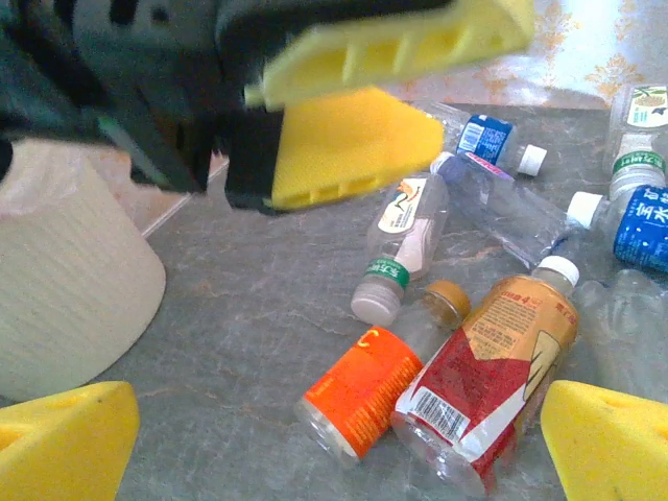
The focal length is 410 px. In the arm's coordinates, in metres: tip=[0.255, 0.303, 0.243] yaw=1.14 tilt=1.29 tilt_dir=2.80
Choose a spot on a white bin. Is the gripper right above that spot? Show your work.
White bin: pixel (73, 283)
Where the gripper would land: below the picture
Gap right in the picture ≈ -0.287 m
Gap up in the picture ≈ 0.206 m
Picture right, in the arm's axes = (cos(yaw), sin(yaw)) = (cos(1.14), sin(1.14)) = (0.418, 0.909)
Picture up, in the arm's axes = (-sin(yaw), cos(yaw)) = (-0.909, 0.418)
Move = gap right * picture right + gap up * picture up = -0.287 * (0.418, 0.909) + 0.206 * (-0.909, 0.418) = (-0.307, -0.175) m
Target = tip + move = (0.255, 0.303) + (-0.307, -0.175) = (-0.052, 0.128) m
Length of the move = sqrt((-0.307)^2 + (-0.175)^2) = 0.353 m
Lined up (within 0.02 m)? 0.353 >= 0.02, so no
